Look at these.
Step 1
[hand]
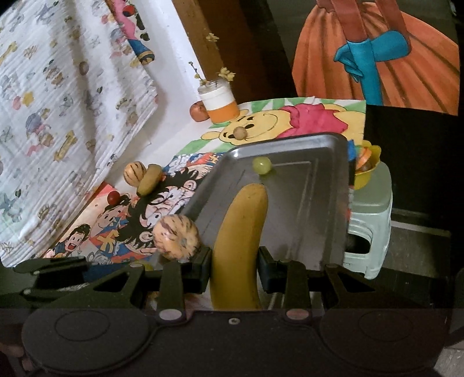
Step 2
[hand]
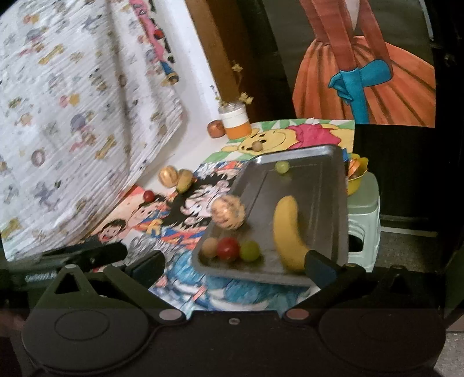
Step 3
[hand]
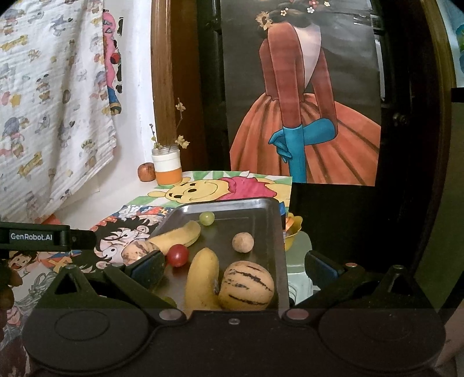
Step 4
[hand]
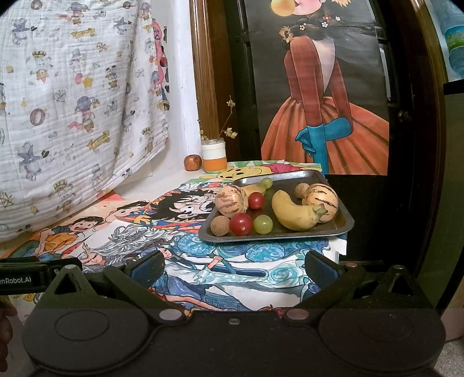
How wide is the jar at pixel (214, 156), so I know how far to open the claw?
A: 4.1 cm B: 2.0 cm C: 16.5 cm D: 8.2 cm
D
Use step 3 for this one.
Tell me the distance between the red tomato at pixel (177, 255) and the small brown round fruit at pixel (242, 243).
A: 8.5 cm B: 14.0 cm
A
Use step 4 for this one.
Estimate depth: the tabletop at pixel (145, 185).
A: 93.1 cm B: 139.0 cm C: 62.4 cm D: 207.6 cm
C
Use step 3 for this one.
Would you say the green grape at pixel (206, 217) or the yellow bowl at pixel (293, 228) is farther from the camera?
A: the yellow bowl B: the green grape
A
